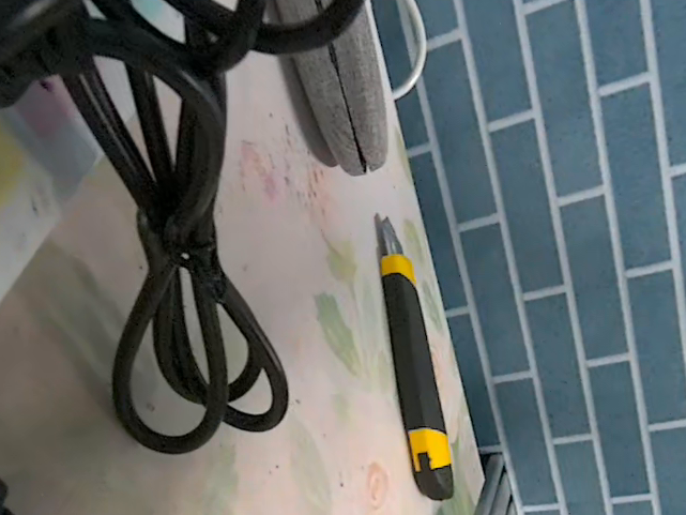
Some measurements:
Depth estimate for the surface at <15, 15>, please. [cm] 9.5 centimeters
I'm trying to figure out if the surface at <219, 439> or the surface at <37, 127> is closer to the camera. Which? the surface at <37, 127>
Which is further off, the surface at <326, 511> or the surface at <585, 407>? the surface at <585, 407>
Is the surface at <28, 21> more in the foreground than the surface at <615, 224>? yes
